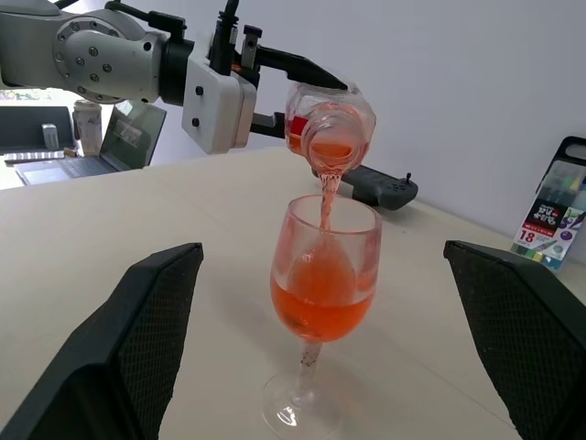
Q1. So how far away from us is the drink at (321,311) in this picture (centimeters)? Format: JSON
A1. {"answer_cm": 20}

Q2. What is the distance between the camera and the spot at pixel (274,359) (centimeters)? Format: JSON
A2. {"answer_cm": 31}

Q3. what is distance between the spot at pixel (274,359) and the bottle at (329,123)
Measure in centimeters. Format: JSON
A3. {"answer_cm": 21}

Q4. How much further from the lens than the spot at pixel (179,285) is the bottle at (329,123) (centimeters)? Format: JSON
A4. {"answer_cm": 13}

